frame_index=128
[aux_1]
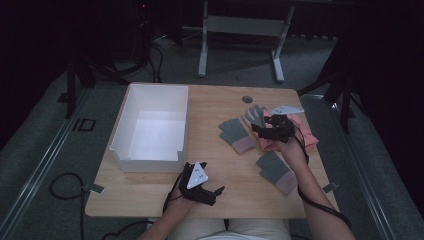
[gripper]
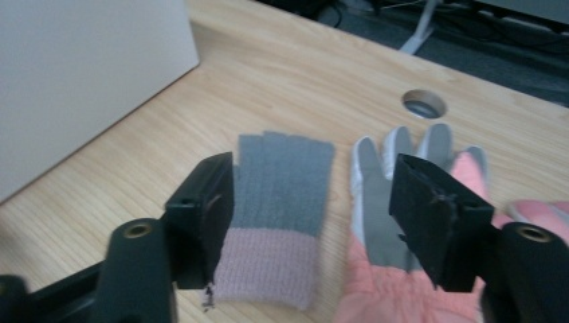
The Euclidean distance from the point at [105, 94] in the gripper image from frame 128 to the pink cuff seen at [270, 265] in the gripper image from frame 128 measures 0.23 meters.
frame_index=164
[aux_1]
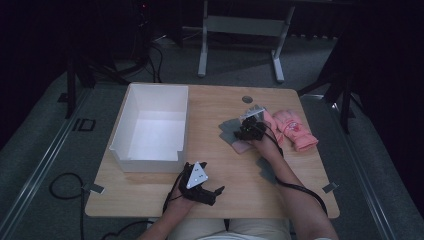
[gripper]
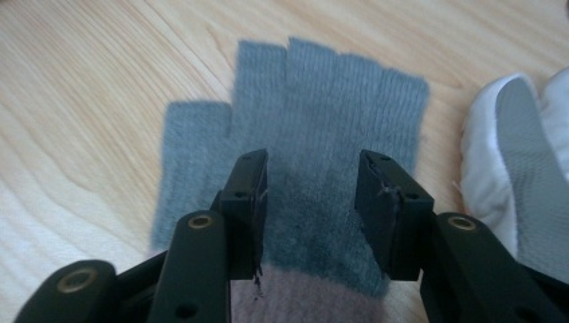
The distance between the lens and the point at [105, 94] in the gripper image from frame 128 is 0.28 meters.
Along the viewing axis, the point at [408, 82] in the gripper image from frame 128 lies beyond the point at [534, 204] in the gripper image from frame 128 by 0.13 meters.
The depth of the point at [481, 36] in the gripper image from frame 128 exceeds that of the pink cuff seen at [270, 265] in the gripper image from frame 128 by 1.30 meters.
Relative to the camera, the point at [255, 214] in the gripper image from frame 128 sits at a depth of 0.23 meters.
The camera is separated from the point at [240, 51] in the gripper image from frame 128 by 0.39 meters.
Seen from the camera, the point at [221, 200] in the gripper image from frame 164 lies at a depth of 0.07 meters.
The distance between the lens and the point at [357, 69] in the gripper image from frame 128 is 0.37 meters.
